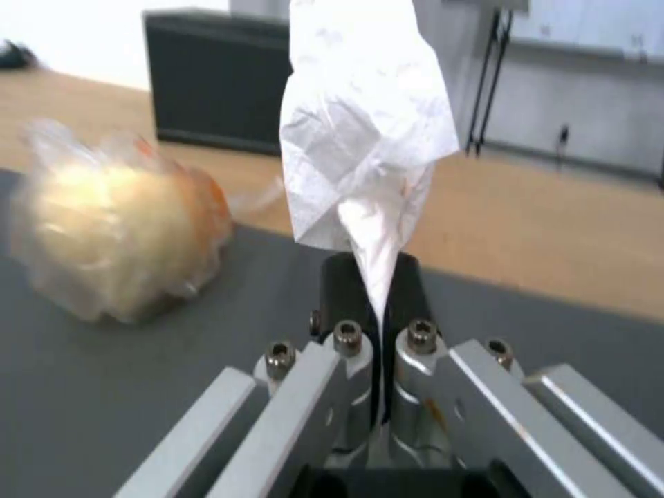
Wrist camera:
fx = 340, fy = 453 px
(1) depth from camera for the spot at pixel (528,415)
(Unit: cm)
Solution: 6.3
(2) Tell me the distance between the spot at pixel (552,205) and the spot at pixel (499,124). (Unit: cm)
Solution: 236.1
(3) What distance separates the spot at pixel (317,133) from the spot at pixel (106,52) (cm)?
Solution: 56.1
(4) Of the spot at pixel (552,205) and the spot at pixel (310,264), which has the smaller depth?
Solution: spot at pixel (310,264)
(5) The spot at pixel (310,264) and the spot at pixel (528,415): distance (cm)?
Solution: 17.2
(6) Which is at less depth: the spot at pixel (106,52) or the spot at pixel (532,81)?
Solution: spot at pixel (106,52)
